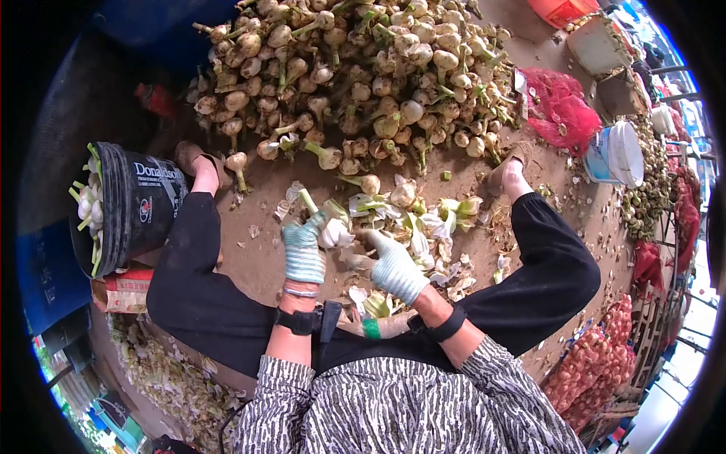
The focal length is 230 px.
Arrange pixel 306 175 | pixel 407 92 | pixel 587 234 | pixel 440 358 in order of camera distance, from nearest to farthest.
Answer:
pixel 440 358, pixel 407 92, pixel 306 175, pixel 587 234

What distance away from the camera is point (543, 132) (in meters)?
0.579

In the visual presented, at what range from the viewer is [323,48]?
1.297 ft

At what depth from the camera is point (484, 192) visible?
0.611m

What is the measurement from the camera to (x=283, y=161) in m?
0.564

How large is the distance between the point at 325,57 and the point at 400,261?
48.1cm

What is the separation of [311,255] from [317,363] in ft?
0.599

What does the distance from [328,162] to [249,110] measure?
0.889 ft

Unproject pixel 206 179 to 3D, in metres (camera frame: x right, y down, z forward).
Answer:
(-0.399, -0.138, 0.449)

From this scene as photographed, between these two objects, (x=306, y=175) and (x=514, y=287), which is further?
(x=306, y=175)

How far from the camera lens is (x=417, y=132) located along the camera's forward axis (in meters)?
0.546

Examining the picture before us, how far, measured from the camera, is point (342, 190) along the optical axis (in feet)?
1.911

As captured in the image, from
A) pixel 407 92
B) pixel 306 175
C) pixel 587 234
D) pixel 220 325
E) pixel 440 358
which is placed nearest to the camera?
pixel 220 325

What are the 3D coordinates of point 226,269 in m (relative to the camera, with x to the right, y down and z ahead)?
(-0.425, 0.095, 0.584)

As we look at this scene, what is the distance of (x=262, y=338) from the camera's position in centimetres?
30.5

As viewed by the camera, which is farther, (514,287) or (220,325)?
(514,287)

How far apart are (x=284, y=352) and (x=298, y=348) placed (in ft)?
0.073

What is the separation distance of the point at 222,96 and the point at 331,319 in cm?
55.8

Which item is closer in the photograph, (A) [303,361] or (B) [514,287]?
(A) [303,361]

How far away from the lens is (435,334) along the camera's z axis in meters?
0.318

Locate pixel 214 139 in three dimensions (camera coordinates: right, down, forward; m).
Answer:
(-0.445, -0.279, 0.511)

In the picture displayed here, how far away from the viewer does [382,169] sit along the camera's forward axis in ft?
1.908

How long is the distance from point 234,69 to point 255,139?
0.728 ft
